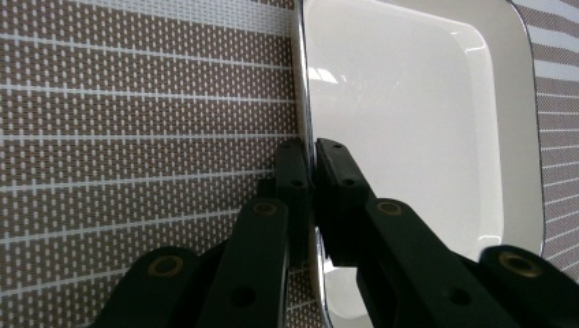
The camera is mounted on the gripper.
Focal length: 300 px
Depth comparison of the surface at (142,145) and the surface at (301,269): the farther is the surface at (301,269).
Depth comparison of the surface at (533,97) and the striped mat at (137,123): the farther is the surface at (533,97).
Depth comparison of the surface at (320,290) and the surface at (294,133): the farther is the surface at (294,133).
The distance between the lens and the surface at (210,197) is 9.6 cm.
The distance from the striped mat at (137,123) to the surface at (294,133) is 5.3 cm.
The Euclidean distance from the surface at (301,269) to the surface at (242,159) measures 4.7 cm.
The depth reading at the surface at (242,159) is 10.1 cm.
